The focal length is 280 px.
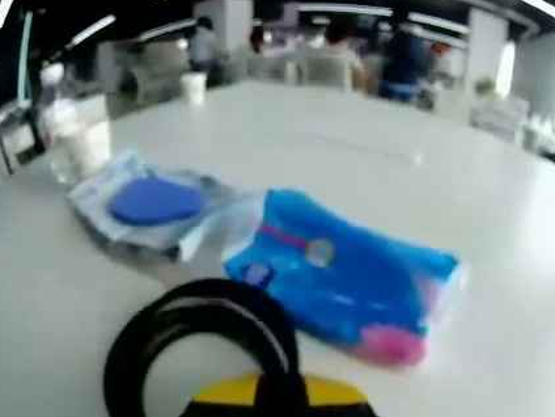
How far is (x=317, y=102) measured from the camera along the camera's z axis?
0.732m

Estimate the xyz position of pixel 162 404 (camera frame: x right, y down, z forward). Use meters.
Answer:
(-0.057, 0.093, 0.102)

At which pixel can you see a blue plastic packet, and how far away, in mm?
[347,287], 154 mm

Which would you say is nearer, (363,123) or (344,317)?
(344,317)

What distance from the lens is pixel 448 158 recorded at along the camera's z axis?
416mm

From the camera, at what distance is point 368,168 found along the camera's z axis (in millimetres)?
341

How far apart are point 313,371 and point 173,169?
29.3 centimetres

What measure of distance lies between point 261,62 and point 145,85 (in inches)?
67.80

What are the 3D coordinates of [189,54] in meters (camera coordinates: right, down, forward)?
(-1.096, -2.014, 3.058)

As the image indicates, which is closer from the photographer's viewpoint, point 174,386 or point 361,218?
point 174,386

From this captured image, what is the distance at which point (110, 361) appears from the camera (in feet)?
0.364

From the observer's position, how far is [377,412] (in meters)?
0.101

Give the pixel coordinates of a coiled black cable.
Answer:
(198, 348)

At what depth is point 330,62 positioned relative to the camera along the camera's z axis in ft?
5.794

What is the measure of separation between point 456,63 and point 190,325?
206.23 inches

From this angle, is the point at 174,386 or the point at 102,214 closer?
the point at 174,386

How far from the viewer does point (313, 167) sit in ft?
1.106

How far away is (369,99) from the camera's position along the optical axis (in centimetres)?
88.6

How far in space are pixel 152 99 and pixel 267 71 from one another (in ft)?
5.702
